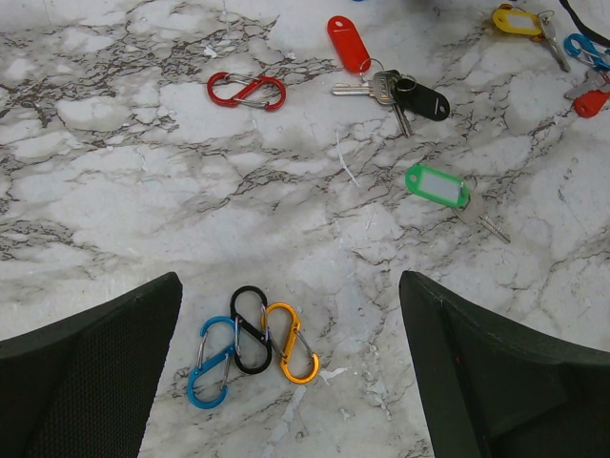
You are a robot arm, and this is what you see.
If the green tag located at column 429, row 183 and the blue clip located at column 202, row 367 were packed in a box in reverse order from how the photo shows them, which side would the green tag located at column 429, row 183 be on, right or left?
Left.
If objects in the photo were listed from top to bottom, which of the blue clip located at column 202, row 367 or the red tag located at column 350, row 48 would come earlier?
The red tag.
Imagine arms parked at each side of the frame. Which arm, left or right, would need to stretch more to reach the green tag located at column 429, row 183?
Left.
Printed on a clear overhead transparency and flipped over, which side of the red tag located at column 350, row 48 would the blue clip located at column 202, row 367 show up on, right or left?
Right.
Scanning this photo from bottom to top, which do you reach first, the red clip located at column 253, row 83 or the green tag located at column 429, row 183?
The green tag.
